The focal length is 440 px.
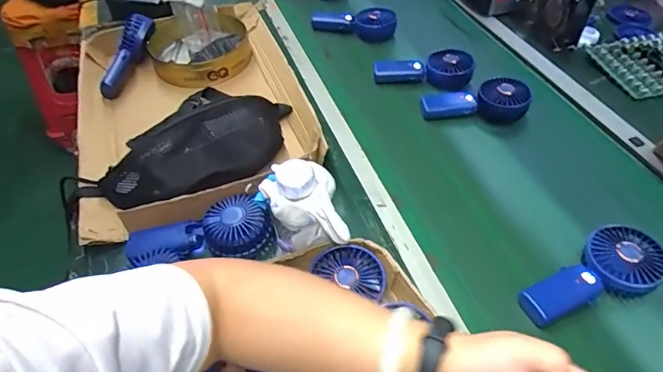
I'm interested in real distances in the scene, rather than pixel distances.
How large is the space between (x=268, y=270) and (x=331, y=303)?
0.064 meters

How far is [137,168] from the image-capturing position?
2.053ft

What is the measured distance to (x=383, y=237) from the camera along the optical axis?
0.594 m

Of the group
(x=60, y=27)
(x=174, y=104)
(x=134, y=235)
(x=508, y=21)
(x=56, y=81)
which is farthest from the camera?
(x=56, y=81)

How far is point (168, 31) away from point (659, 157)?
88.2 centimetres

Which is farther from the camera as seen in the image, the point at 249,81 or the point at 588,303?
the point at 249,81

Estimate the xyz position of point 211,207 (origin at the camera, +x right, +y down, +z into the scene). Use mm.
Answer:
(-155, 28, 572)

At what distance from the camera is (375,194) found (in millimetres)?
637

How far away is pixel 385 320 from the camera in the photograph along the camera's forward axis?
35.9 centimetres

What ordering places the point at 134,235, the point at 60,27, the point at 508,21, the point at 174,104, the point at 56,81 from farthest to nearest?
the point at 56,81, the point at 60,27, the point at 508,21, the point at 174,104, the point at 134,235

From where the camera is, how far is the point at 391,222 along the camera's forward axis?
2.014ft

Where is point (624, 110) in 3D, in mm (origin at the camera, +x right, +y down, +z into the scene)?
(525, -136, 793)

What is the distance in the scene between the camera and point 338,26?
3.086 ft

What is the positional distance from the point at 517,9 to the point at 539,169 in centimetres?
43.2

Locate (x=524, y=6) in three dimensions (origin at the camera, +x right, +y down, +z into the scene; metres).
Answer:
(0.430, -0.401, 0.990)

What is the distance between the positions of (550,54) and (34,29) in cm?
134.6

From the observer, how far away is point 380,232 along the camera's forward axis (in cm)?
59.8

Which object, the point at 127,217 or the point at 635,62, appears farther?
the point at 635,62

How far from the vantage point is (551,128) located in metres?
0.736

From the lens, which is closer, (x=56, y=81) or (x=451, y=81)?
(x=451, y=81)

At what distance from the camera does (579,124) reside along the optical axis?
71.4 cm

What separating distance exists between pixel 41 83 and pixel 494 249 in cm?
139.4

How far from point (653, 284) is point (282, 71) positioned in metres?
0.634
